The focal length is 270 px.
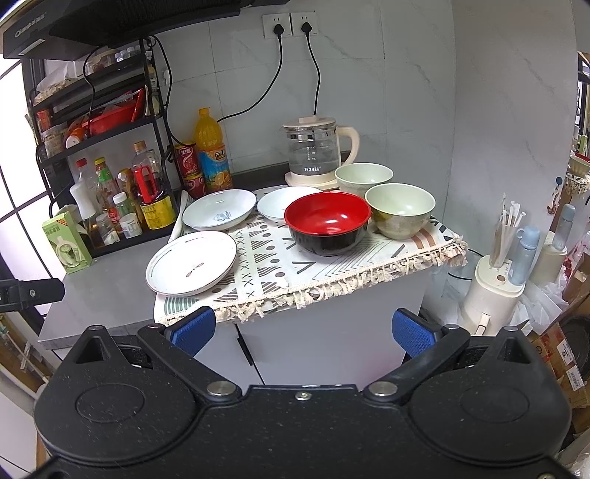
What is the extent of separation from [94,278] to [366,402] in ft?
2.388

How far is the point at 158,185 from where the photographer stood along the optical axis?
61.7cm

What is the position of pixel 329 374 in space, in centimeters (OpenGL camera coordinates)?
(8.0, -38.9, -74.3)

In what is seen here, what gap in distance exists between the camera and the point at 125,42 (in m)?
0.452

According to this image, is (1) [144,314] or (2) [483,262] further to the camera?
(2) [483,262]

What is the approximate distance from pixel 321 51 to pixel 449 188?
87.3 cm

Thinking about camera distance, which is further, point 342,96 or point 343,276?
point 342,96

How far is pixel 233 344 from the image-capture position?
54.7 centimetres

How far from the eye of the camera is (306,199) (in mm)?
572

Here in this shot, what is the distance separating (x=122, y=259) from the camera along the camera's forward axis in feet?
1.966

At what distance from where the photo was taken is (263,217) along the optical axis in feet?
2.240

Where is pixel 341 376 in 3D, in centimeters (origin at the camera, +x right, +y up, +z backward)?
(12.1, -41.6, -77.5)

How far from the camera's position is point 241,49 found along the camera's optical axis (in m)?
0.645

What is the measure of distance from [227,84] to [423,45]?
0.745 m

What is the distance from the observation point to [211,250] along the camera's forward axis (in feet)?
1.846

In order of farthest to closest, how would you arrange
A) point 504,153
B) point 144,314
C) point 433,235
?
point 504,153, point 433,235, point 144,314

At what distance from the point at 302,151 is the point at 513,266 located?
2.462ft

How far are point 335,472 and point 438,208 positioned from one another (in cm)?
139.8

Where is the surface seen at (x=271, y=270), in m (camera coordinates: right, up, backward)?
(-0.057, -0.052, -0.509)

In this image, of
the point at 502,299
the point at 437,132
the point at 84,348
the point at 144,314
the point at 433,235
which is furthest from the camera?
the point at 437,132

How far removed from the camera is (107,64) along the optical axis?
0.454 meters

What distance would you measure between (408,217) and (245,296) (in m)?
0.328

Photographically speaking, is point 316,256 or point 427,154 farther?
point 427,154
